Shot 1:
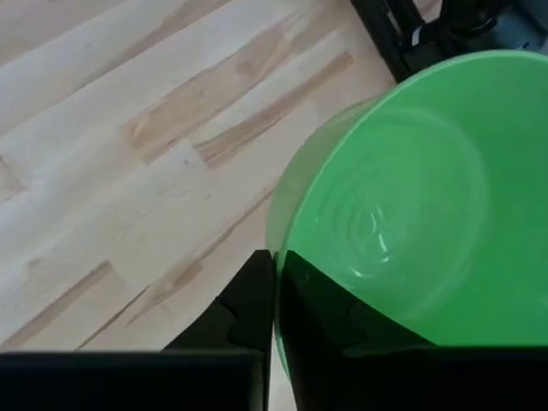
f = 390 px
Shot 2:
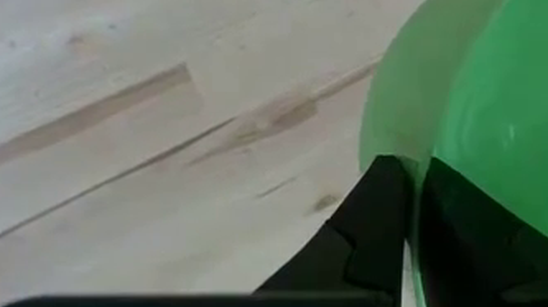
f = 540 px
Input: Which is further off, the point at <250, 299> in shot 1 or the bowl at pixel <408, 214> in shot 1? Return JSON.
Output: {"estimate": "bowl at pixel <408, 214> in shot 1"}
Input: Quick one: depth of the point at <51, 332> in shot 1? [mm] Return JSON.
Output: {"estimate_mm": 315}
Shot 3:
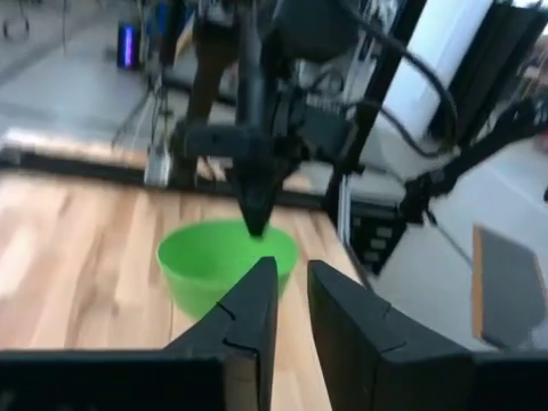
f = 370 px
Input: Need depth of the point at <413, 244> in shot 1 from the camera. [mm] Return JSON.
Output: {"estimate_mm": 164}
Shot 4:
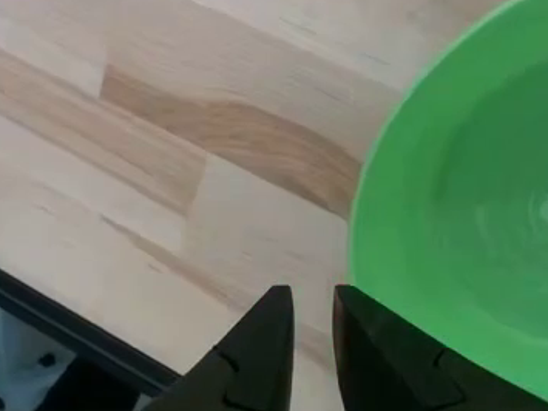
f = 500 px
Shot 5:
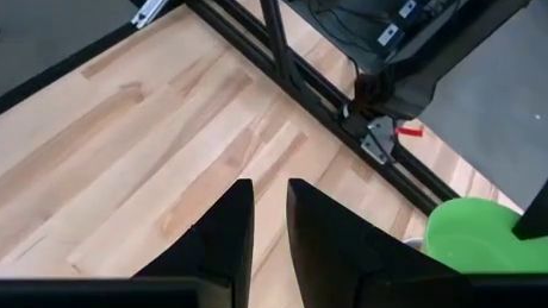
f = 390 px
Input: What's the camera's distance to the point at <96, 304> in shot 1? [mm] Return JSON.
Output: {"estimate_mm": 334}
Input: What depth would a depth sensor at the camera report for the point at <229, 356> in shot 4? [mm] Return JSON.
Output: {"estimate_mm": 73}
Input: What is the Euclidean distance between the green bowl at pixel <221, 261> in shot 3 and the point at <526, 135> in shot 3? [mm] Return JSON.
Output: {"estimate_mm": 535}
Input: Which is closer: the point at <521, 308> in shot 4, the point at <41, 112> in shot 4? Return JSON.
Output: {"estimate": "point at <521, 308> in shot 4"}
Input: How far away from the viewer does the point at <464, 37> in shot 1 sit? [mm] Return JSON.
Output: {"estimate_mm": 420}
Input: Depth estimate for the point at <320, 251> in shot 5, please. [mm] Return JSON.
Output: {"estimate_mm": 77}
